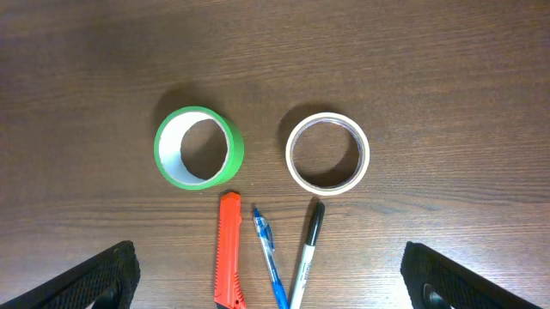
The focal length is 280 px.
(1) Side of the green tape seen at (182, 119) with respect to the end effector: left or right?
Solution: That's left.
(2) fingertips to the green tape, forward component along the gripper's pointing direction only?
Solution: That'd be 23.0 cm.
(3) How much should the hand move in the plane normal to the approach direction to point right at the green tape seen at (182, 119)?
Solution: The gripper should go 10.3 cm to the left and 2.5 cm down.
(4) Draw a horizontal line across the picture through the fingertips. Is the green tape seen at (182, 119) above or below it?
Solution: The green tape seen at (182, 119) appears above the fingertips in the picture.
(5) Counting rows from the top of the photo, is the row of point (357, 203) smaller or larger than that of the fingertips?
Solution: The row number is smaller for point (357, 203).
